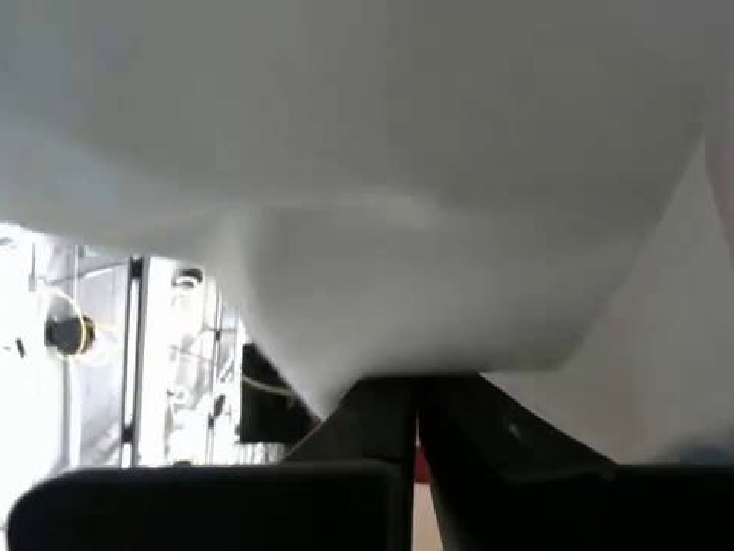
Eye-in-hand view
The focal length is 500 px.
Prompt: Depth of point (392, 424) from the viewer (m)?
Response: About 0.068m.

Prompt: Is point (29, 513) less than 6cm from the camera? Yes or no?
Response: Yes.

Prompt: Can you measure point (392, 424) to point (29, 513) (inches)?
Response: About 1.7in.

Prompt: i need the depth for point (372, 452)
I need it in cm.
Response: About 6.1cm.

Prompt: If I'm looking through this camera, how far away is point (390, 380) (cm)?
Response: About 8.6cm.

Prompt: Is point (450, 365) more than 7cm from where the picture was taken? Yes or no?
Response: Yes.

